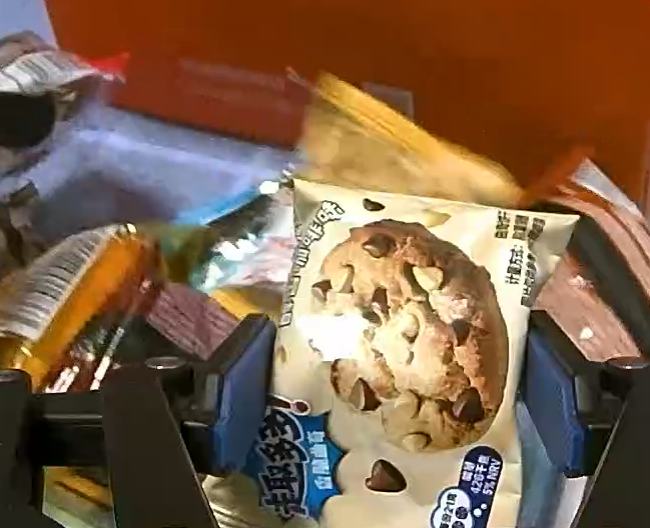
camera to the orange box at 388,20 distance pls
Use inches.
9.9 inches
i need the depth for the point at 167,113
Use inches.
13.7 inches
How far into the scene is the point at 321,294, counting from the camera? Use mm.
136 millimeters
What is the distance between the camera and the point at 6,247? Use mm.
279 millimeters
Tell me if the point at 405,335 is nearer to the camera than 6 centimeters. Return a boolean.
False
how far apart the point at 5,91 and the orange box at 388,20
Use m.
0.133 meters
